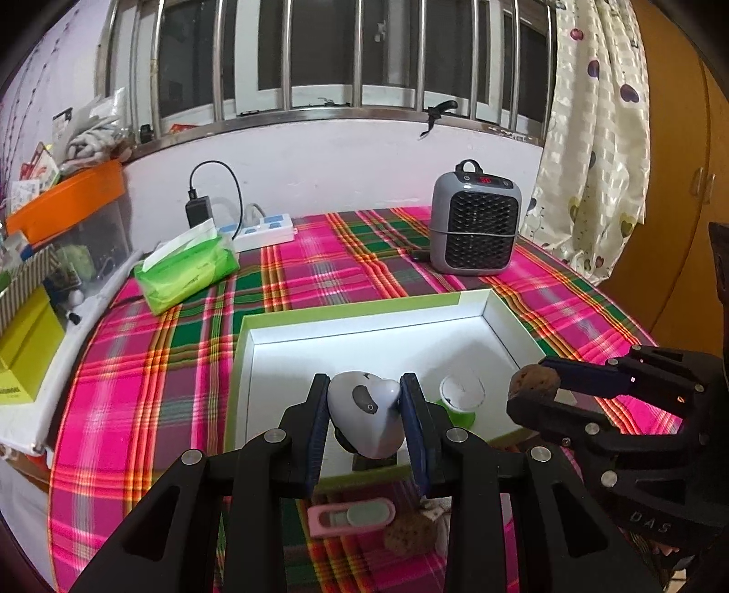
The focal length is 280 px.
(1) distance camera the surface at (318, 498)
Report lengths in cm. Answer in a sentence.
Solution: The camera sees the surface at (318, 498) at a depth of 14.7 centimetres.
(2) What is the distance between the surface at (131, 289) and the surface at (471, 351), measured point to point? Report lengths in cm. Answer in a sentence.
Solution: The estimated distance from the surface at (471, 351) to the surface at (131, 289) is 48.5 centimetres.
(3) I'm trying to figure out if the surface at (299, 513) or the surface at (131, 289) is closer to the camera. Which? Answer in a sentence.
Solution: For the surface at (299, 513) versus the surface at (131, 289), closer to the camera is the surface at (299, 513).
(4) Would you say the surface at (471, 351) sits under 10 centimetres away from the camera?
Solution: No
